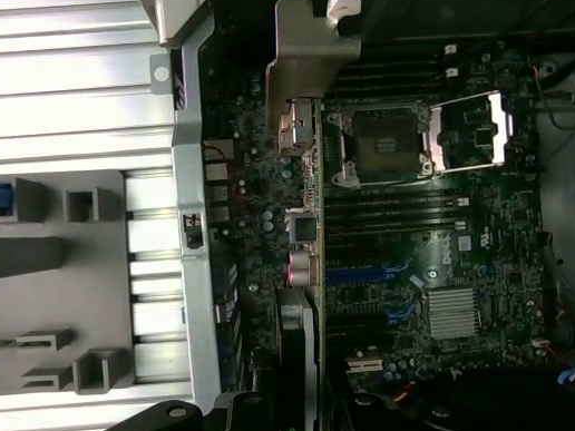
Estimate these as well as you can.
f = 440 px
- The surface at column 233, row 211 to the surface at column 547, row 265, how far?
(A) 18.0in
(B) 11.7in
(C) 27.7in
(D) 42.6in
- B
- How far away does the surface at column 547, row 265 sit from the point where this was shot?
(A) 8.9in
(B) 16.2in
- B
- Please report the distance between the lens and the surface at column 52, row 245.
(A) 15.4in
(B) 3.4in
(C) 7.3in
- A
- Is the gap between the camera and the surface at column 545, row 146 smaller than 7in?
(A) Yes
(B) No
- B
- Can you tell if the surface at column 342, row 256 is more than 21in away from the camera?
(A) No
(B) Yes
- A
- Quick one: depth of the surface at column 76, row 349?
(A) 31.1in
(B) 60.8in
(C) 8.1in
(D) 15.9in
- D
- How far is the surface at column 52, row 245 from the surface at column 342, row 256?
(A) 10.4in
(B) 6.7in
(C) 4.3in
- A
